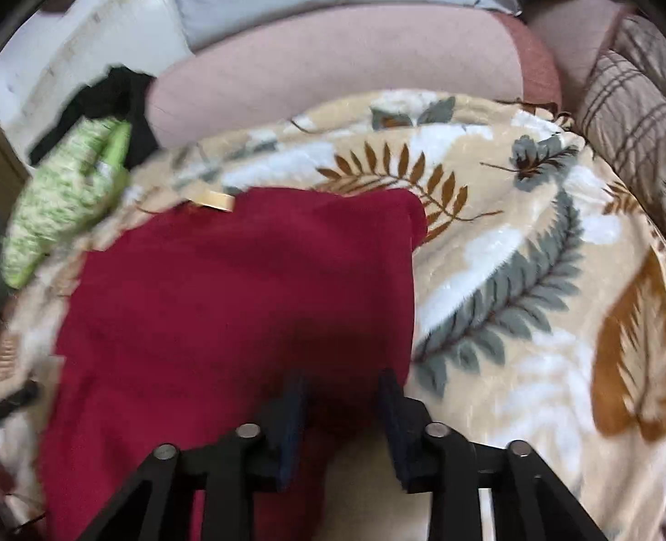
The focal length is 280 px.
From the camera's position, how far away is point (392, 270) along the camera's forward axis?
0.153m

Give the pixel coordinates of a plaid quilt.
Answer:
[641, 101]

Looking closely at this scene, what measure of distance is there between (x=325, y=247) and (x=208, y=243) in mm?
117

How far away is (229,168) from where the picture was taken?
1.003ft

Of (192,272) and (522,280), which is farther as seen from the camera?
(192,272)

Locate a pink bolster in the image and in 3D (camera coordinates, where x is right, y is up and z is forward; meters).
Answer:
(334, 68), at (0.001, 0.285, 0.322)

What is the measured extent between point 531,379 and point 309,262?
0.511ft

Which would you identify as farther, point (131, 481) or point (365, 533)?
point (365, 533)

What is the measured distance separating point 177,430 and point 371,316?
14.3cm

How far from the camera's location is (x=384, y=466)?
11.9 centimetres

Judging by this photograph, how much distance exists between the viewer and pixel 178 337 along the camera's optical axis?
7.09 inches

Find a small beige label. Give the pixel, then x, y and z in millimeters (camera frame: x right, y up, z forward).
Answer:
[215,200], at (-127, 80, 285)

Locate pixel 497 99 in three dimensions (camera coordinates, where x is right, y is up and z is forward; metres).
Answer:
(0.229, 0.254, 0.298)

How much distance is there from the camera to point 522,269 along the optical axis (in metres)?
0.171

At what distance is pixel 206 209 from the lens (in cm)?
28.5

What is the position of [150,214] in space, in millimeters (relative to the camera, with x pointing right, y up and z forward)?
(-240, 81, 315)

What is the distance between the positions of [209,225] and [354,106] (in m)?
0.239

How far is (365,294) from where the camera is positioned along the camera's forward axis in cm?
15.1

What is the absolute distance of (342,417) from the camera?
125 millimetres
